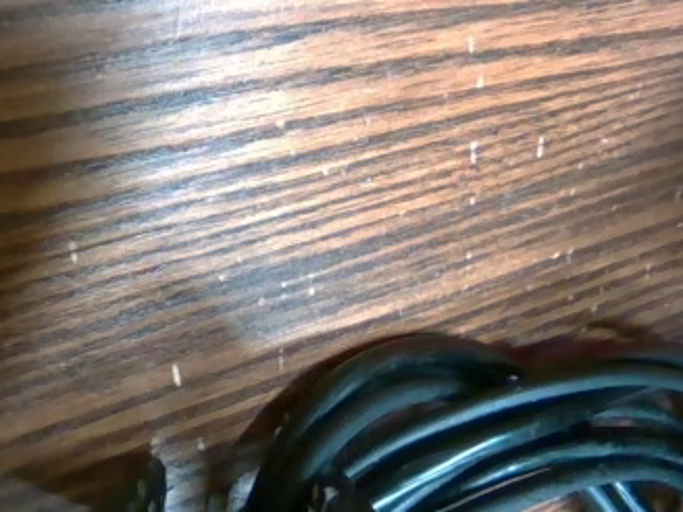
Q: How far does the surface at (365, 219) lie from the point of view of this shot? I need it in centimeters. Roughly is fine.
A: The depth is 10 cm.
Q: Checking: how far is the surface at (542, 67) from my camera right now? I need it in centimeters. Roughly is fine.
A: I'd estimate 10 cm.
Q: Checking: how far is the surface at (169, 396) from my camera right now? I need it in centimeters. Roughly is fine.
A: Approximately 9 cm.
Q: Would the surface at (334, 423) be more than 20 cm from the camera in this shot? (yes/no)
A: no
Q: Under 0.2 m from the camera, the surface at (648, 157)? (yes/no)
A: yes
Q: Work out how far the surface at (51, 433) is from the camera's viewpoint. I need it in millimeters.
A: Its depth is about 83 mm.
